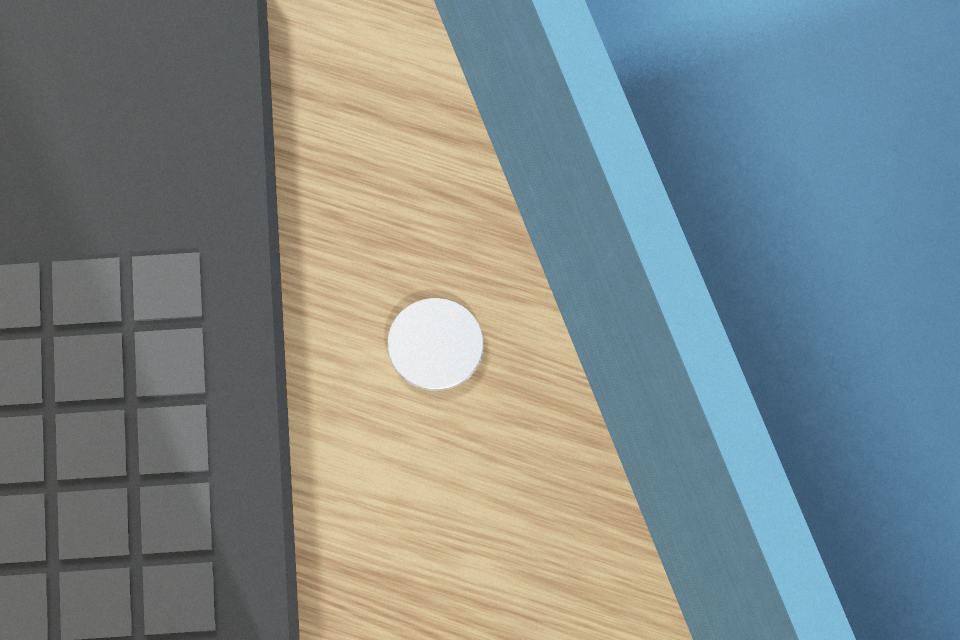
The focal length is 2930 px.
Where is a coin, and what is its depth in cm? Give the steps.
Pixel: (435, 344)
Opposite edges: (387, 344), (482, 344)
Size in pixels = 482 − 387 = 95 px
Real size ≈ 2.3 cm
Distance from the camera = focal length × real size / size in pixels = 2930 × 2.3 / 95 = 70.9 cm
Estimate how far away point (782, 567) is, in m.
0.562
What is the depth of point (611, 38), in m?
0.727
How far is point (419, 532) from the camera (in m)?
0.688
